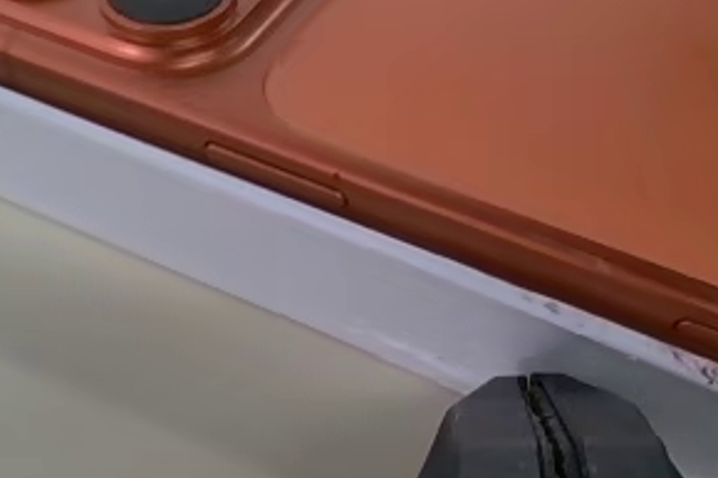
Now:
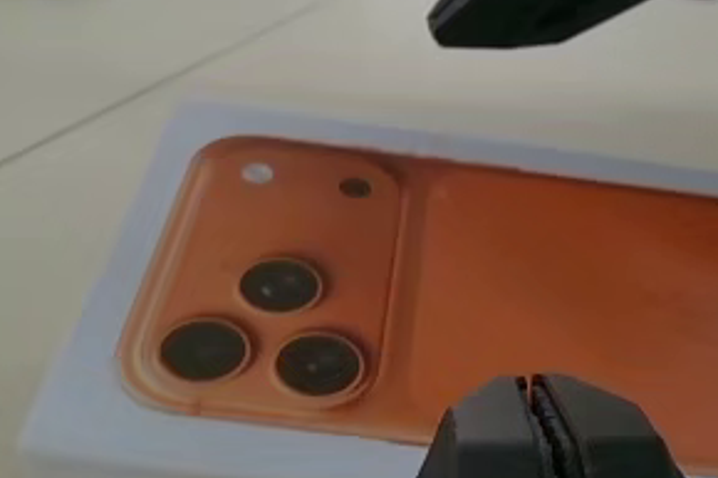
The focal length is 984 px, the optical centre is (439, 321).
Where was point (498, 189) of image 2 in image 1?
moved
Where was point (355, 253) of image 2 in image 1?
moved
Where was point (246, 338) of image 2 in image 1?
moved
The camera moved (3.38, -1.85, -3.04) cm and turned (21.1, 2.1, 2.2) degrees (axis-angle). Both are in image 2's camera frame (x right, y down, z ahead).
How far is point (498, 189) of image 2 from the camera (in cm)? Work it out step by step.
Match in image 1: it moved, so can't triangulate
Depth by eye: about 20.2 cm
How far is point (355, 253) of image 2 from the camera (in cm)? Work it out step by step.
Match in image 1: it moved, so can't triangulate
Depth by eye: about 18.3 cm
